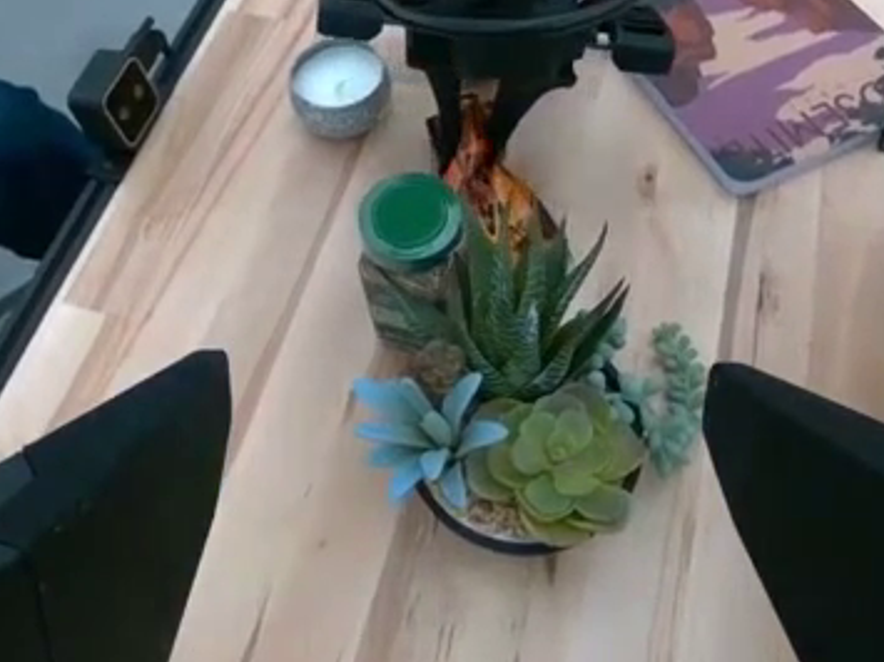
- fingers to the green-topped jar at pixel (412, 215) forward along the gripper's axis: 23.2 cm.
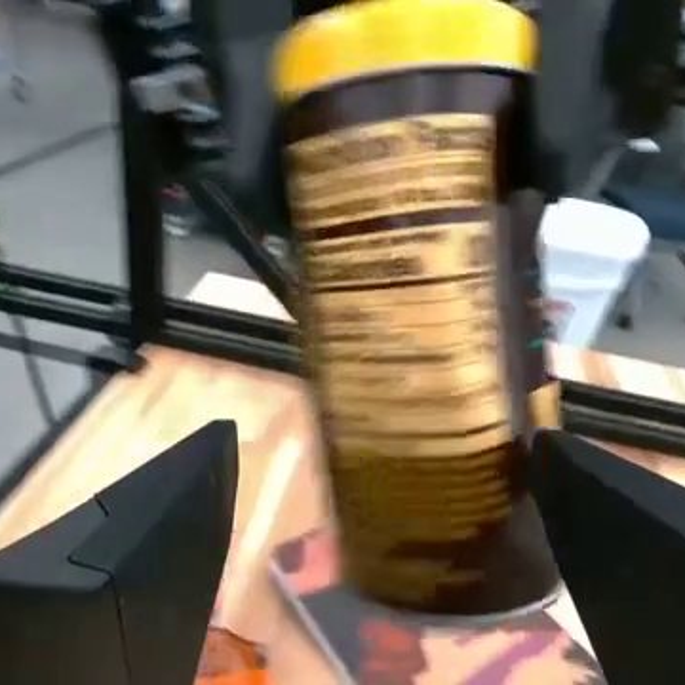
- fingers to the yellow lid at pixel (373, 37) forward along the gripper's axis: 1.9 cm.
